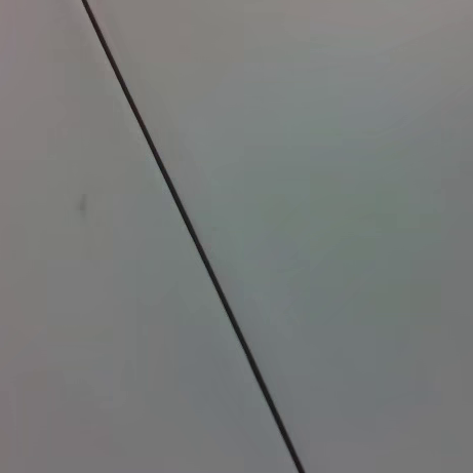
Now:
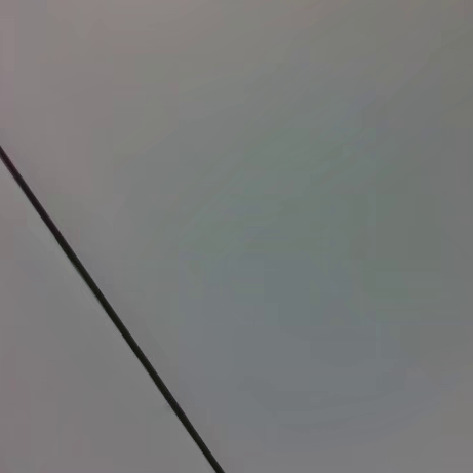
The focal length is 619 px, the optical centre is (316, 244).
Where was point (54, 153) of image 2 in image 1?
[259, 294]
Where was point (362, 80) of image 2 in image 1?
out of view
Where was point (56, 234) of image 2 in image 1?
[252, 361]
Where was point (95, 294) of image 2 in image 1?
[276, 418]
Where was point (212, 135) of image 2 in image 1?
[387, 292]
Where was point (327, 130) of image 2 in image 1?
out of view
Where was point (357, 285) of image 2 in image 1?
out of view
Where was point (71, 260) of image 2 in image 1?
[260, 385]
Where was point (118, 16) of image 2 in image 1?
[321, 188]
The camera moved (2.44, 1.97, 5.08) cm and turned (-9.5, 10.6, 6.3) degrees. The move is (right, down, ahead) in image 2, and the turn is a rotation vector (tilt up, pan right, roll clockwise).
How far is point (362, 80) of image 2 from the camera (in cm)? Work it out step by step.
Match in image 1: out of view, so can't triangulate
Depth ≈ 31.2 cm
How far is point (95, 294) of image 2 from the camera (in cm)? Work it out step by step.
Match in image 1: (276, 418)
Lens distortion: small
Corrected for the turn = (276, 418) rotated by (9.5, -10.6, -6.3) degrees = (175, 324)
Parallax in x = 175 - 95 = 80 px
Pixels from centre = 175 - 316 = -141 px
Depth = (focal length · move right - pixels from centre · move ahead) / parallax = (619 · 2.44 - (-141) · 5.08) / 80 = (1510.36 - (-716.28)) / 80 = 2226.64 / 80 = 27.8 cm
